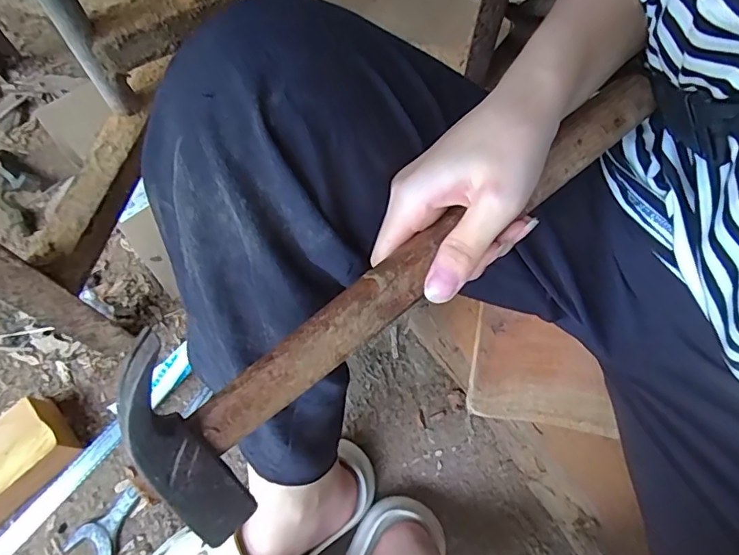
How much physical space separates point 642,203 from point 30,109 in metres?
0.787

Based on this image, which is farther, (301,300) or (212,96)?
(301,300)

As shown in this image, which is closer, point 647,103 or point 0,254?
point 647,103

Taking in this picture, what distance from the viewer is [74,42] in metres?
0.413

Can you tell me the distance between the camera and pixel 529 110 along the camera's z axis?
0.800ft

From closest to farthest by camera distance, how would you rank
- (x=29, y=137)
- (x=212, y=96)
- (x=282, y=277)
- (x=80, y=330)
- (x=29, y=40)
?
(x=212, y=96)
(x=282, y=277)
(x=80, y=330)
(x=29, y=137)
(x=29, y=40)

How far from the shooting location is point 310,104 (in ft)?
0.753

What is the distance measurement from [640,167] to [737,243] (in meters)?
0.098

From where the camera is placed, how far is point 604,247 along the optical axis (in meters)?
0.383

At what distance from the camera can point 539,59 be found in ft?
0.854

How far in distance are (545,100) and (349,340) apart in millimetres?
154

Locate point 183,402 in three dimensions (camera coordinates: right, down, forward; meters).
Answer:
(-0.206, 0.138, 0.577)

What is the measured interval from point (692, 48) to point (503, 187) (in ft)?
0.365

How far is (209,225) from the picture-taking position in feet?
0.881

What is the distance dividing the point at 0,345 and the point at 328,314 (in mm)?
546

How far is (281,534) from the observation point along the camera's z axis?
43.5 cm

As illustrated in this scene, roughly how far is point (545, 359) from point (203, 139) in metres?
0.400

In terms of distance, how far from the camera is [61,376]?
0.587 metres

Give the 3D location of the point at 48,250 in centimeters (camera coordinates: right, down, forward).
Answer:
(-28.1, -2.5, 45.3)

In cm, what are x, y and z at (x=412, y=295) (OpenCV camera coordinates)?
(2.2, 0.9, 25.2)

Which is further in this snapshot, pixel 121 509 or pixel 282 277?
pixel 121 509

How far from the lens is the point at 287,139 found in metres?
0.235

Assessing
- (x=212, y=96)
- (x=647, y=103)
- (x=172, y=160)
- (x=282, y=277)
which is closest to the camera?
(x=212, y=96)
